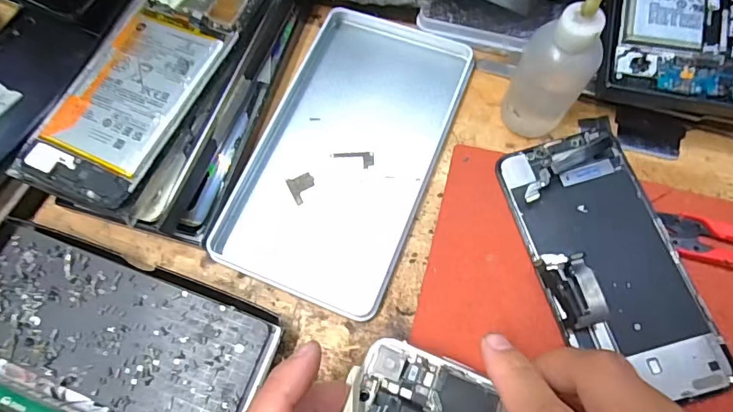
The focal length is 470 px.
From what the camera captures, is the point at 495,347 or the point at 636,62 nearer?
the point at 495,347

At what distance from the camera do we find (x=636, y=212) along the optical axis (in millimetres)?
258

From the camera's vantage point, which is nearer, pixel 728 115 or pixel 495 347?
pixel 495 347

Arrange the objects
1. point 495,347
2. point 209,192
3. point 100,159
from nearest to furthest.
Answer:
point 495,347
point 100,159
point 209,192

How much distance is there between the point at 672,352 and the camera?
0.235 metres

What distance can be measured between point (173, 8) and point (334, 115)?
11.2cm

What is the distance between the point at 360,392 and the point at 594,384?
0.101 meters

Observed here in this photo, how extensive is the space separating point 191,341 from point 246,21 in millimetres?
179

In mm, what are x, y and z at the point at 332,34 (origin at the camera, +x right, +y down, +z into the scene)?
(-23, -116, 316)

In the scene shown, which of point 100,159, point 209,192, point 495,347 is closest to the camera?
point 495,347

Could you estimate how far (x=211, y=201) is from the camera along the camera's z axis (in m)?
0.279

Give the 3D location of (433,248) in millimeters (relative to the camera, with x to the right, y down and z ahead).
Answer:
(37, 24, 265)

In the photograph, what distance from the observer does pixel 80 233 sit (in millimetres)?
274

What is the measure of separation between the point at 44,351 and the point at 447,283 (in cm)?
21.4

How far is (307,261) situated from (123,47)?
16.0 centimetres

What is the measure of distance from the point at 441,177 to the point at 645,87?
117 mm

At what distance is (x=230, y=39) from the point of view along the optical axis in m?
0.263

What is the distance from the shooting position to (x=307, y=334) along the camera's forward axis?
25.6 cm

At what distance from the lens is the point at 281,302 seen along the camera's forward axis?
26.3cm

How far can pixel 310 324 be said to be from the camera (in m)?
0.258

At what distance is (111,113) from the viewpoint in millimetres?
250

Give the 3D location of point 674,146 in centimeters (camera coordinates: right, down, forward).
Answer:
(18.1, -3.5, 27.9)

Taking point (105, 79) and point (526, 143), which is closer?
point (105, 79)
